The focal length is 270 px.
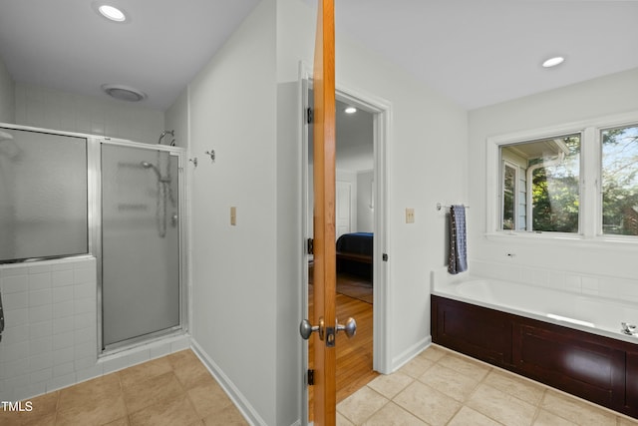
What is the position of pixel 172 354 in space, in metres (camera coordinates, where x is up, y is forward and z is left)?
(-1.23, 2.34, 1.27)

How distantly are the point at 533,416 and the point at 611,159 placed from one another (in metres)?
2.22

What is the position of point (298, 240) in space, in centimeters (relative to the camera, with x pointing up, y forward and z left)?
(-15, 147, 11)

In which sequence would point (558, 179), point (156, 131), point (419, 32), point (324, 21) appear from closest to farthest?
point (324, 21) → point (419, 32) → point (558, 179) → point (156, 131)

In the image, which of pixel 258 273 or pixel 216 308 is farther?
pixel 216 308

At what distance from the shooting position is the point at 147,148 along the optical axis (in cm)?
236

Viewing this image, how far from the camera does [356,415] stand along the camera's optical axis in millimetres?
1662

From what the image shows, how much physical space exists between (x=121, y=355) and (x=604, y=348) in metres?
3.44

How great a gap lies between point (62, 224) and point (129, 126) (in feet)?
4.84

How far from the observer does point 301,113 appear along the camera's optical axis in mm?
1453

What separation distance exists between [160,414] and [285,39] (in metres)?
2.29

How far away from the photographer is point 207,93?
2131 millimetres

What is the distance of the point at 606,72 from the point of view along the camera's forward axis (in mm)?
2209

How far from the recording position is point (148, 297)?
2363 millimetres

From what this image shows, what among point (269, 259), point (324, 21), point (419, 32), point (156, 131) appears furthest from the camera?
point (156, 131)

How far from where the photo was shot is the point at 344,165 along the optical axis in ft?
22.6

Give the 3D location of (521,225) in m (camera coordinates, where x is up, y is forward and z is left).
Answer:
(-0.14, 2.89, -2.18)

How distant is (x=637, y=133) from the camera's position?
2.23 metres

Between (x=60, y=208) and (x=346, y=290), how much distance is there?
3489mm

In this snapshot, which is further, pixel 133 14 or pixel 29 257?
pixel 29 257

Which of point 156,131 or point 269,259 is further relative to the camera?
point 156,131

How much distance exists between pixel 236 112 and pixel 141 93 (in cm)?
161

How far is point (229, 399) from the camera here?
1.78 meters
